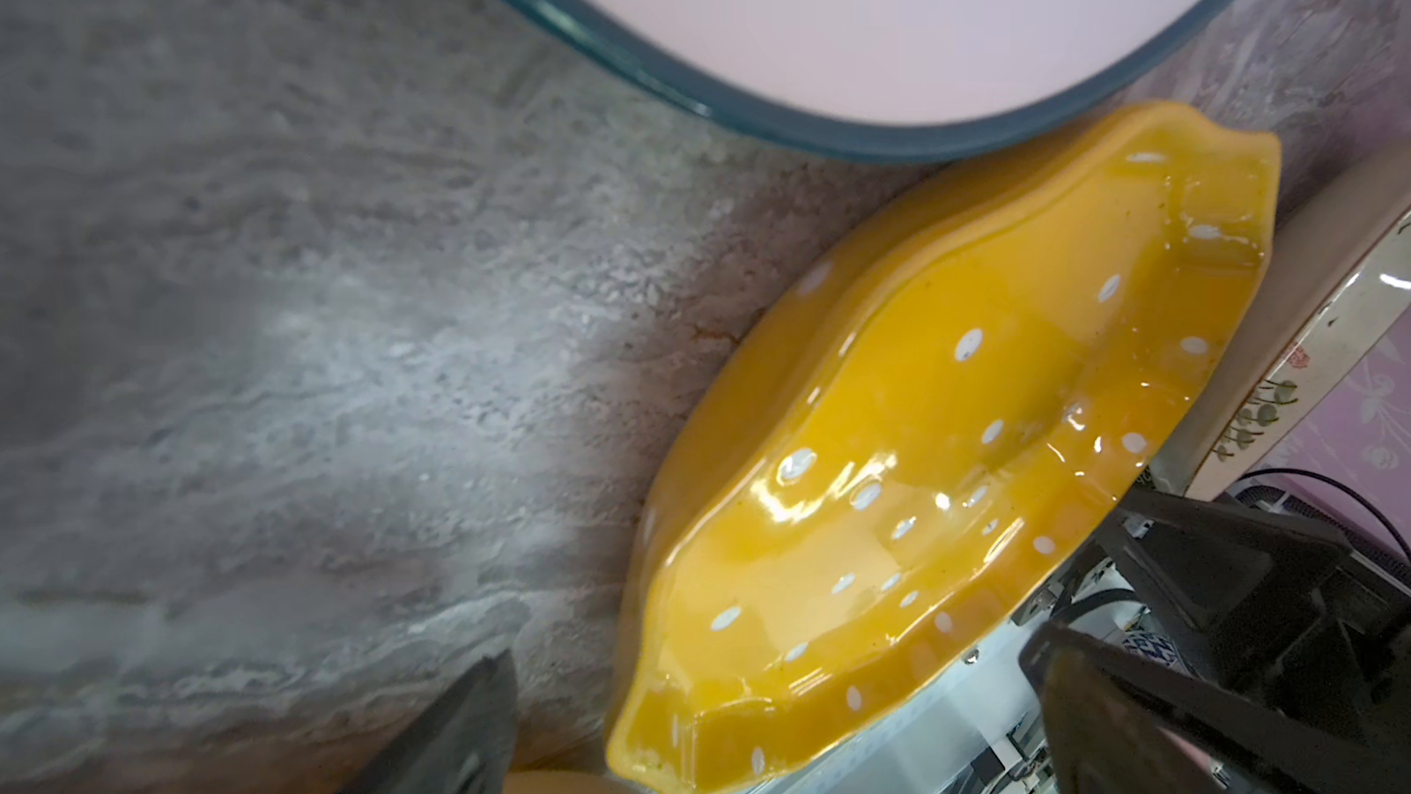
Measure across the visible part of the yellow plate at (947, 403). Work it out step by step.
Physical span ~ 14.9 cm
Opposite edges: (607, 743), (1222, 129)
Span in pixels = sqrt((1222 - 607)**2 + (743 - 129)**2) = 869 px
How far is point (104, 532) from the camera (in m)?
0.067
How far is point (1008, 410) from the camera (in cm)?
15.7
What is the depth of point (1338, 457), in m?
0.549
